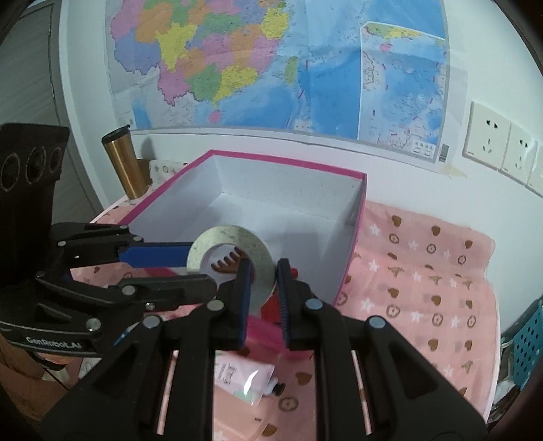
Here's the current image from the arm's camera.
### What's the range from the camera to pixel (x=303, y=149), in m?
Roughly 0.337 meters.

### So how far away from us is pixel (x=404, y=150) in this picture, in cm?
Roughly 24.7 centimeters.

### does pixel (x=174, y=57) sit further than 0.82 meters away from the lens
No.

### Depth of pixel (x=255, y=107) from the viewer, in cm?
Roughly 32.9 centimeters.

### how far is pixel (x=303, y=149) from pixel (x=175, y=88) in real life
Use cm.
Roughly 31.7 centimeters.

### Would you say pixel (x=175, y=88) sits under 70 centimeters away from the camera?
Yes.

